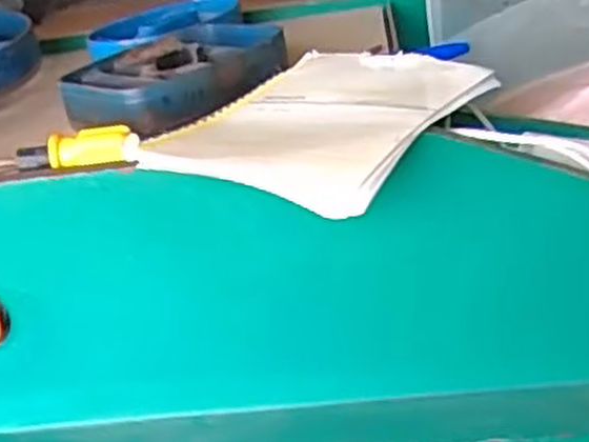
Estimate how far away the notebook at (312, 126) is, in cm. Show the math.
Opposite edges: (127, 149), (497, 81)
Actual size ≈ 22.2 cm
Size in the image = √((497 - 127)² + (149 - 81)²) = 376 px
Focal length ≈ 840 px
Distance from the camera = focal length × actual size / size in the image = 840 × 22.2 / 376 = 49.6 cm
